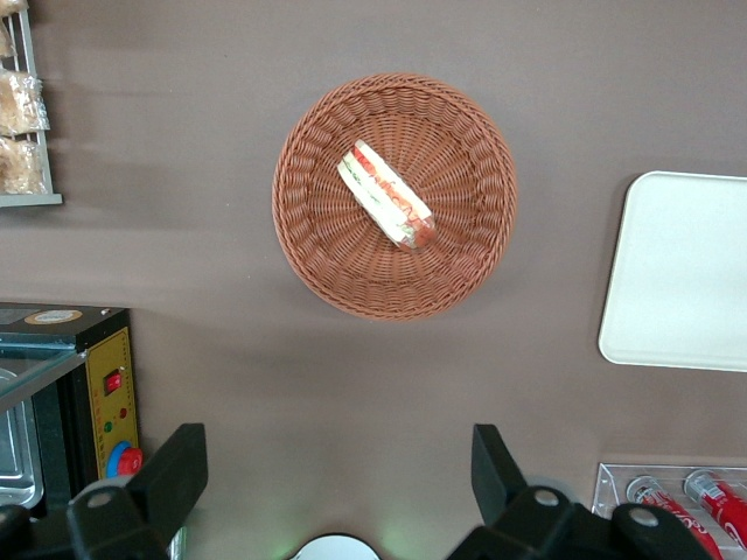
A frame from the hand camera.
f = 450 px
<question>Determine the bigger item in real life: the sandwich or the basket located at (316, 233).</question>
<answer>the basket</answer>
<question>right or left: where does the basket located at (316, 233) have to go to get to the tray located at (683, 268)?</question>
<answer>right</answer>
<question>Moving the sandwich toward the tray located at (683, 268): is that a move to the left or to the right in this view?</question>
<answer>right</answer>
